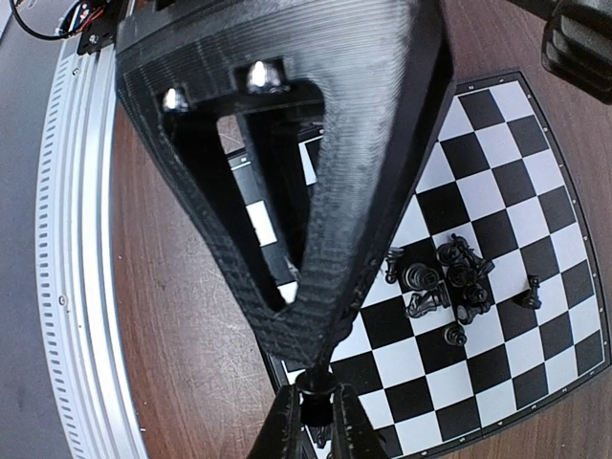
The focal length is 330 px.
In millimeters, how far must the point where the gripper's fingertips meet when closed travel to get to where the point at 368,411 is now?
147

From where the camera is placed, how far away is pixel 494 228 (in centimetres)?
21.1

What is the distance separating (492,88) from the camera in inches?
8.73

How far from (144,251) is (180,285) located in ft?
0.155

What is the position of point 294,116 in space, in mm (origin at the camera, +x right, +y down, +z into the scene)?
(-5, -32, 89)

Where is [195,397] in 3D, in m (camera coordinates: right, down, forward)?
(-0.100, 0.147, 0.243)

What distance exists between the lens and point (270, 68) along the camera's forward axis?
0.046 metres

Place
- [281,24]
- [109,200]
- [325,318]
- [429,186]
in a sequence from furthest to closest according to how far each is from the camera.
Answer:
[109,200], [429,186], [325,318], [281,24]

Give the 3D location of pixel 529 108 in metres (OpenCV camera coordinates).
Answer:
(0.182, -0.098, 0.216)

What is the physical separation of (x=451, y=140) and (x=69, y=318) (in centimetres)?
39.5

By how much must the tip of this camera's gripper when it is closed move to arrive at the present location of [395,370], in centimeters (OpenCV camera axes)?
(5.8, 4.7, 11.8)

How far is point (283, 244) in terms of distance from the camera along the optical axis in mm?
97

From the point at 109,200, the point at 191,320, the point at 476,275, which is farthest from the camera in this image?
the point at 109,200

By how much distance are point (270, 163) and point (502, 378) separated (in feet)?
0.752

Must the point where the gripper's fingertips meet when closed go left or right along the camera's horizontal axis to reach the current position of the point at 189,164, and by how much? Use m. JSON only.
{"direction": "left", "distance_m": 0.027}

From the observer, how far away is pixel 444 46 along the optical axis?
6.0 cm

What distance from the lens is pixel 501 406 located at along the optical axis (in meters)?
0.194

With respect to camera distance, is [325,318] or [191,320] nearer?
[325,318]

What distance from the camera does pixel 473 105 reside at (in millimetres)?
223

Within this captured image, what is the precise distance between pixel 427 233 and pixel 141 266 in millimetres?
239

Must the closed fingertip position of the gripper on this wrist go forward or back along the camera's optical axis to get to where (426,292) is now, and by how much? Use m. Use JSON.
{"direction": "forward", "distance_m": 0.118}

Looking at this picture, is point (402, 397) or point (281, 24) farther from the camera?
point (402, 397)

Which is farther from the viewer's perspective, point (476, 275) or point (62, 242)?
point (62, 242)

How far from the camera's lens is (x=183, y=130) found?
6.4 cm

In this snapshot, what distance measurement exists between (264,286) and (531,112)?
26.4 centimetres

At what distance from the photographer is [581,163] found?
21.9cm

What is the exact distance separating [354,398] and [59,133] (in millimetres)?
408
